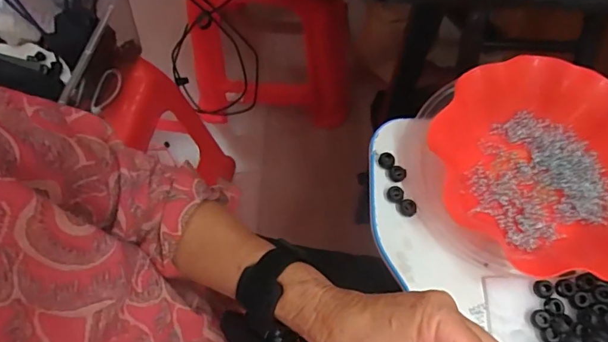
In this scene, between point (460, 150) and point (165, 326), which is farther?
point (460, 150)

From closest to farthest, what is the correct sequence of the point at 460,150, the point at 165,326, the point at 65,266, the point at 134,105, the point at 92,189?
the point at 65,266
the point at 92,189
the point at 165,326
the point at 460,150
the point at 134,105

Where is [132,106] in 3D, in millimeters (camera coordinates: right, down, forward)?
(-295, -112, 817)

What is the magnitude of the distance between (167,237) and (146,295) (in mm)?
52

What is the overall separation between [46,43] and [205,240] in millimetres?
606

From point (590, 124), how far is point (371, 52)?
0.770 metres

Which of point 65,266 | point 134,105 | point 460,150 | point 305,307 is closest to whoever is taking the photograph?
point 65,266

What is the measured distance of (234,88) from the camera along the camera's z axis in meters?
1.175

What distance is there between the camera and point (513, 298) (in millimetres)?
428

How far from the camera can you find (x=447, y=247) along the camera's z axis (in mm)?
454

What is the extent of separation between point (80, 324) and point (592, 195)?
463mm

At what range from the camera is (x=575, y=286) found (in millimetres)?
420

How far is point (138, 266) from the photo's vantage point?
1.191 feet

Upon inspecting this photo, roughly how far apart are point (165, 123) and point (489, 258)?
79.9cm

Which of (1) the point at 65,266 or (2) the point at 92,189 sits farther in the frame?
(2) the point at 92,189

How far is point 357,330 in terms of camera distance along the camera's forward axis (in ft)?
0.890

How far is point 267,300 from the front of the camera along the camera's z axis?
1.074ft

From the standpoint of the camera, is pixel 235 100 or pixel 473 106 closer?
pixel 473 106

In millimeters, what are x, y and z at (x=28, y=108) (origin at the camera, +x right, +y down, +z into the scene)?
(-175, -40, 304)

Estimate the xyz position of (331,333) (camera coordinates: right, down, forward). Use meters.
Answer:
(0.017, 0.100, 0.281)

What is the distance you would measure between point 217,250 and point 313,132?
963mm

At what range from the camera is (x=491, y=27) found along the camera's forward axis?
1.924 ft

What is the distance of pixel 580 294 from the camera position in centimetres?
41.4
